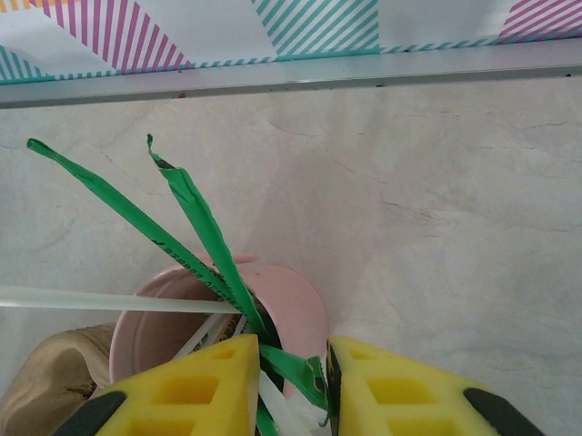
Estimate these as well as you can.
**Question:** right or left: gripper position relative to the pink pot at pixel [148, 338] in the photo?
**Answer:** Right.

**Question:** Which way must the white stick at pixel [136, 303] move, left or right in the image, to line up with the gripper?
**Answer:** Right.

